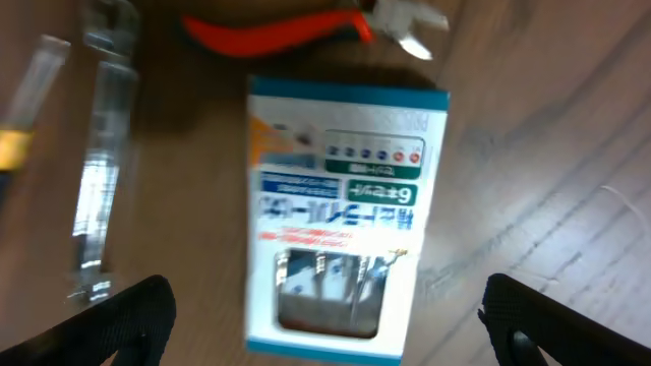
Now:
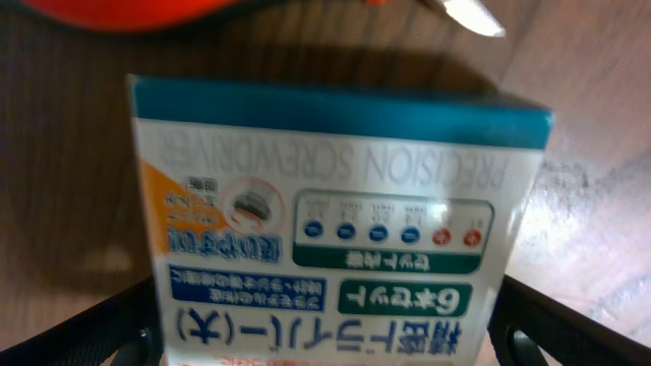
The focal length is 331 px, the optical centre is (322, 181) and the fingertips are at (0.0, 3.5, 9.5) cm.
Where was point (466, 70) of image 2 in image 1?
[419, 76]
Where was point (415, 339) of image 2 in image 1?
[388, 218]
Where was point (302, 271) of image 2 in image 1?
[328, 174]
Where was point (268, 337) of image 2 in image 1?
[308, 214]
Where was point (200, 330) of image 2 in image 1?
[271, 209]
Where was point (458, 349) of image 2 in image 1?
[412, 226]
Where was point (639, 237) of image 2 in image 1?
[529, 176]
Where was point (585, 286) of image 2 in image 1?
[502, 209]
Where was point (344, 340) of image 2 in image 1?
[349, 217]
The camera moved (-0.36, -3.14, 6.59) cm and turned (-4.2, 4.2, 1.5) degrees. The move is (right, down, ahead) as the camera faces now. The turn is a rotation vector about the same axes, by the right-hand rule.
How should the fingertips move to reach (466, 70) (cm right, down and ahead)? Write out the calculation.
Match in image 1: (419, 76)
Lens distortion: small
Without the rotation = (419, 76) rotated by (4.2, -4.2, -1.5) degrees = (392, 49)
Shift in x = 392 - 466 = -74 px
Pixels from centre = 392 - 322 = 70 px
Depth = (focal length × move right - pixels from centre × move ahead) / shift = (331 × (-0.36) - 70 × 6.59) / (-74) = (-119.16 - 461.3) / (-74) = -580.46 / (-74) = 7.8 cm
Right of the camera = (x - centre x) × depth / focal length = (466 - 322) × 7.8 / 331 = 3.4 cm
Down from the camera = (y - centre y) × depth / focal length = (70 - 181) × 7.8 / 331 = -2.6 cm
From the fingertips = (right, down, depth) - fingertips = (3.4, -2.6, 7.8) - (0.0, 3.5, 9.5) = (3.4, -6.1, -1.7) cm
Between the fingers? no
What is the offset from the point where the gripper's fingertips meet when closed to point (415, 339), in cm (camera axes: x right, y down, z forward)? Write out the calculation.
Match in image 1: (388, 218)
Lens distortion: small
Without the rotation = (388, 218) rotated by (4.2, -4.2, -1.5) degrees = (363, 192)
Shift in y = 192 - 339 = -147 px
Pixels from centre = 192 - 181 = 11 px
Depth = (focal length × move down - pixels from centre × move ahead) / shift = (331 × (-3.14) - 11 × 6.59) / (-147) = (-1039.34 - 72.49) / (-147) = -1111.83 / (-147) = 7.6 cm
Right of the camera = (x - centre x) × depth / focal length = (415 - 322) × 7.6 / 331 = 2.1 cm
Down from the camera = (y - centre y) × depth / focal length = (339 - 181) × 7.6 / 331 = 3.6 cm
From the fingertips = (right, down, depth) - fingertips = (2.1, 3.6, 7.6) - (0.0, 3.5, 9.5) = (2.1, 0.1, -1.9) cm
Between the fingers? maybe
